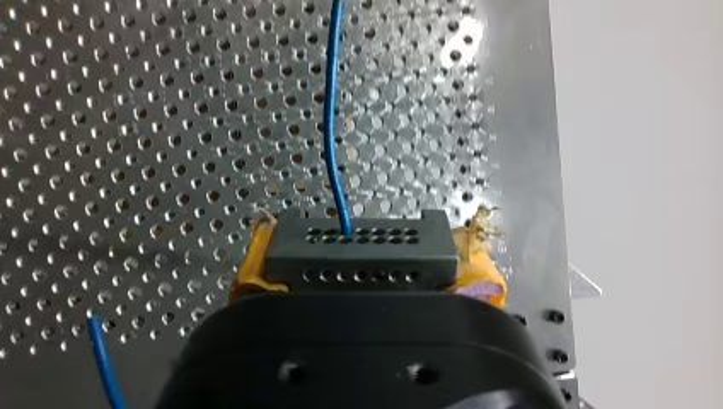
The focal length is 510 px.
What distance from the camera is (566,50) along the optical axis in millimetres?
381

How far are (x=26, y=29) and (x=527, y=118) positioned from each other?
34.7cm

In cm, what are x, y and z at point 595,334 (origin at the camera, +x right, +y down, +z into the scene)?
(19.0, 10.0, 41.2)

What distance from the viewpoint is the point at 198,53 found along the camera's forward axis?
347mm

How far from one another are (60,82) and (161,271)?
0.464 feet

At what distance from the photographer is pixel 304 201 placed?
0.361m

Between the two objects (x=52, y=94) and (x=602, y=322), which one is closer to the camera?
(x=52, y=94)

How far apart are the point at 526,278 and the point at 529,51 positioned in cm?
16.6

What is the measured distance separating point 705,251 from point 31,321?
19.80 inches

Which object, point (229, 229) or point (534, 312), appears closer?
point (229, 229)

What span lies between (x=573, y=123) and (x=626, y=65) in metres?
0.060

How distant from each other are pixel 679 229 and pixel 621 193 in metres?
0.057

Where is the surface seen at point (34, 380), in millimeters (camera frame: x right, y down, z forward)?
(-222, 116, 349)

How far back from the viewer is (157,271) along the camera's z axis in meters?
0.353

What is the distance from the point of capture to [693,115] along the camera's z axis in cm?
39.6

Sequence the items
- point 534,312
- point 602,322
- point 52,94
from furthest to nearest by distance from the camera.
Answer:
point 602,322
point 534,312
point 52,94

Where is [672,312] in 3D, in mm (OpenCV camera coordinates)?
(250, 81, 409)

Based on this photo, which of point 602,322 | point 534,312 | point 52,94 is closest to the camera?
point 52,94

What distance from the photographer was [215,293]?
35.8cm

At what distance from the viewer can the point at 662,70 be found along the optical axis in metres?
0.391

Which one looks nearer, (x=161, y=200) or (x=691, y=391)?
(x=161, y=200)

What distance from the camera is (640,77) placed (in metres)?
0.389

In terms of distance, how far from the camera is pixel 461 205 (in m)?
0.372
